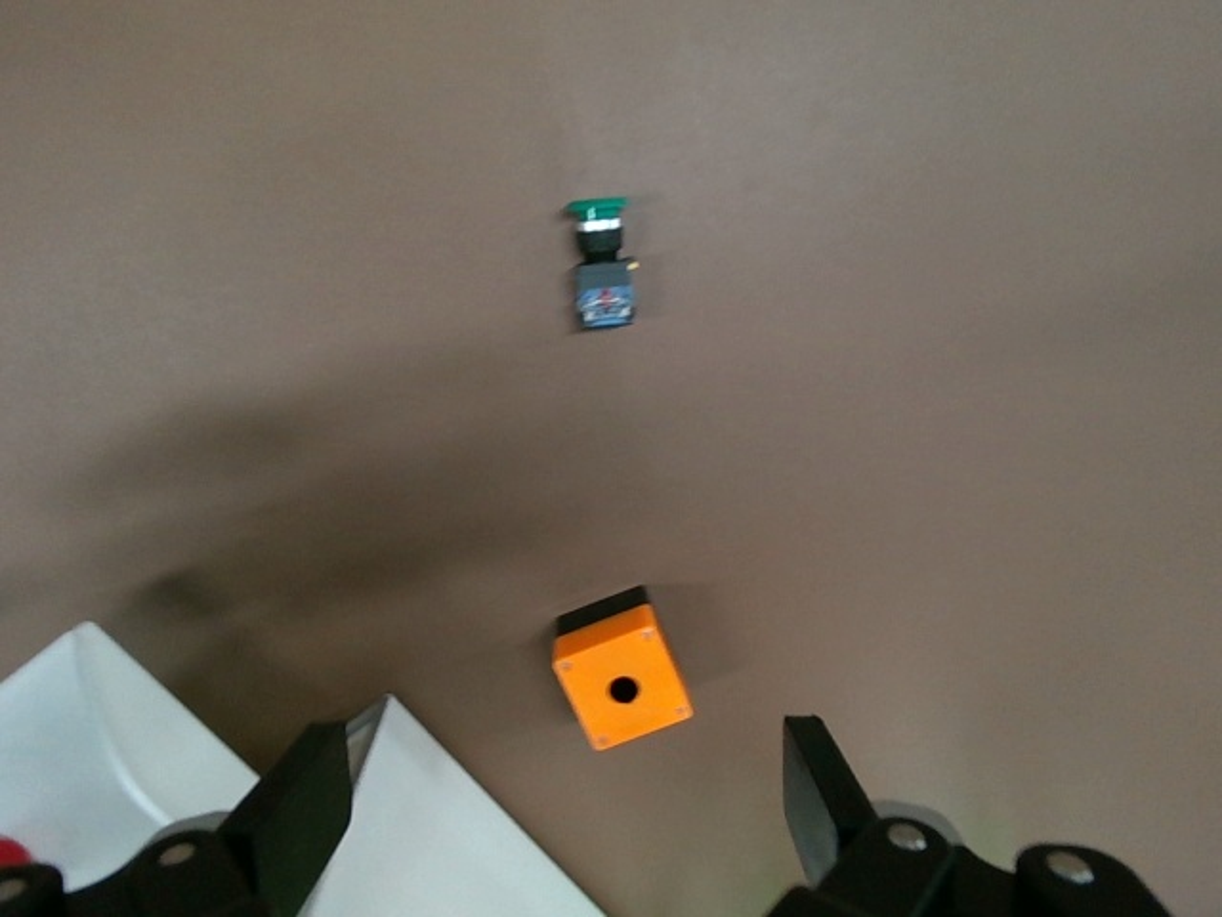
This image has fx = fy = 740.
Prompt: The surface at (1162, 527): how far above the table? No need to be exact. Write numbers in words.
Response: zero millimetres

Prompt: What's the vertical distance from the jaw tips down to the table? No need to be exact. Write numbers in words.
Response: three hundred fifty-nine millimetres

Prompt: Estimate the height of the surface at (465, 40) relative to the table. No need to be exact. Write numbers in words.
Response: zero millimetres

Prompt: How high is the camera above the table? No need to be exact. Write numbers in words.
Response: four hundred ninety-nine millimetres

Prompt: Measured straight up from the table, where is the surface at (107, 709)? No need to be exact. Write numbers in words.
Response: one hundred seventy-two millimetres

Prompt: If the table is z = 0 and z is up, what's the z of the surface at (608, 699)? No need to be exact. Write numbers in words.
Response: sixty-two millimetres

